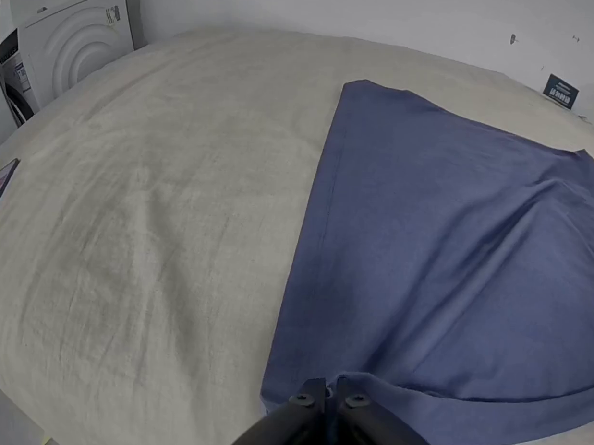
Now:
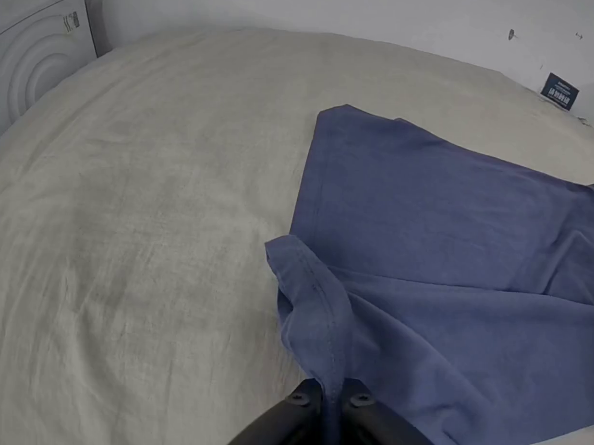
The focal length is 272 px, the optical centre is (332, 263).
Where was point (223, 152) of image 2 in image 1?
[272, 104]
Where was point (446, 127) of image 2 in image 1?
[446, 103]
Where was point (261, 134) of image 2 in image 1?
[301, 95]
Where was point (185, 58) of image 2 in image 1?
[227, 49]
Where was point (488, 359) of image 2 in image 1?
[478, 235]
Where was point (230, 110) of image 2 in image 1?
[274, 81]
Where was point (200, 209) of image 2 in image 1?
[257, 133]
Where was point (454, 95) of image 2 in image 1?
[456, 84]
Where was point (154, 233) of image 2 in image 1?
[220, 145]
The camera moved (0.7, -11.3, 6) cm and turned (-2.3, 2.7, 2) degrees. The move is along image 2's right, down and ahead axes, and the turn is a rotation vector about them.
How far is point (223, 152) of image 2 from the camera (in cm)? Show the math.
In image 1: (272, 104)
Lens distortion: too large to triangulate
Estimated depth: about 25.4 cm
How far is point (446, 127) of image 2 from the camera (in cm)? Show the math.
In image 1: (446, 103)
Lens distortion: too large to triangulate
Estimated depth: about 34.6 cm
